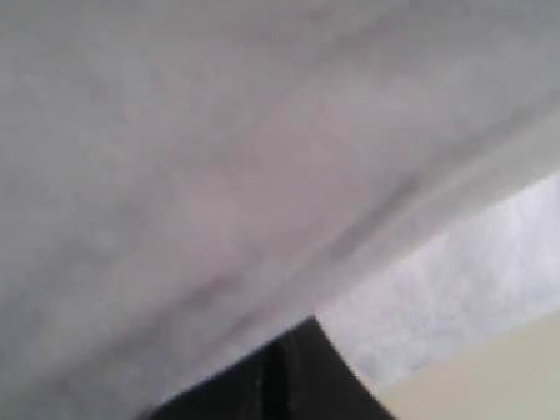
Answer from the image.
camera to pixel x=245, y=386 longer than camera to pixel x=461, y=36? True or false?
False.

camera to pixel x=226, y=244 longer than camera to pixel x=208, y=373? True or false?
True.

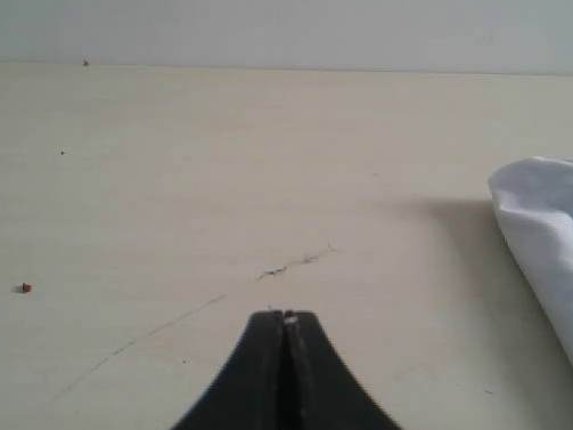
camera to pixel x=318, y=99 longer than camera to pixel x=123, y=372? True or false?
True.

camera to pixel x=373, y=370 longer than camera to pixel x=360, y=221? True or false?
False.

